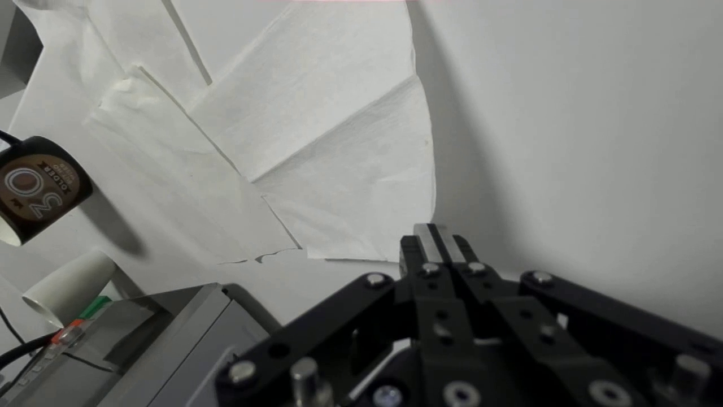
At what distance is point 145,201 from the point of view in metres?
0.423

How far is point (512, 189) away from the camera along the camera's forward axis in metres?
0.228

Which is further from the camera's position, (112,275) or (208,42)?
(112,275)

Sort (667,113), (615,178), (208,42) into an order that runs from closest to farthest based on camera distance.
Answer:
1. (667,113)
2. (615,178)
3. (208,42)

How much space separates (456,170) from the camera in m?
0.236

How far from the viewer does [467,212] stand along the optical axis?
0.828ft

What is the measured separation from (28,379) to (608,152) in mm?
795

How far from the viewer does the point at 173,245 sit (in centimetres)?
46.4

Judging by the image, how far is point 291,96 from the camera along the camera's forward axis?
248mm

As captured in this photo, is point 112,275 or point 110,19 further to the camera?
point 112,275

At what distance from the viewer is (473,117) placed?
21.0 cm

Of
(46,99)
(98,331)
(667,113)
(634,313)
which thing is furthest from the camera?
(98,331)

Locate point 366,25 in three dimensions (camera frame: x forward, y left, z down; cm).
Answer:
(20.1, -0.6, -9.2)

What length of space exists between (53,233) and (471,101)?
2.269 feet

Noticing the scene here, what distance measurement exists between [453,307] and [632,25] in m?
0.145

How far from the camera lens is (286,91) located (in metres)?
0.248

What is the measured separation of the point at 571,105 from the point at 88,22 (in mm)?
324

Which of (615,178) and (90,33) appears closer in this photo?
(615,178)

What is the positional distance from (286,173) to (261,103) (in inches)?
2.19

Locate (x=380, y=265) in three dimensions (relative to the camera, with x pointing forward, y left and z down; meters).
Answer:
(0.327, -0.021, 0.053)

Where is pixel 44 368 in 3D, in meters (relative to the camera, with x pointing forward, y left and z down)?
(0.587, 0.472, 0.251)

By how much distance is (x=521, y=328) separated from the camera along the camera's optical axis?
3.55 inches

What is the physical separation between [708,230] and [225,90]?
0.963ft
